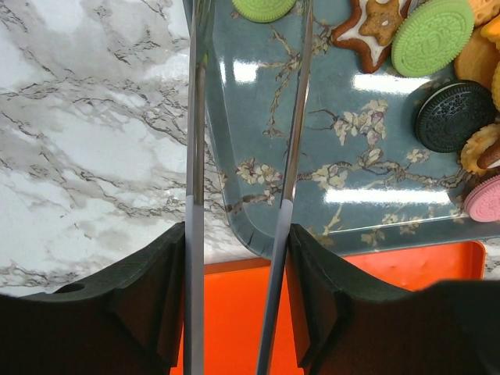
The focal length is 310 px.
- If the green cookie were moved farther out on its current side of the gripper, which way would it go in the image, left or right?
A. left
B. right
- B
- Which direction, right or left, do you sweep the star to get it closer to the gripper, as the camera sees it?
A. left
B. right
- A
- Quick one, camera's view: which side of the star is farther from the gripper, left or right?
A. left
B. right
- B
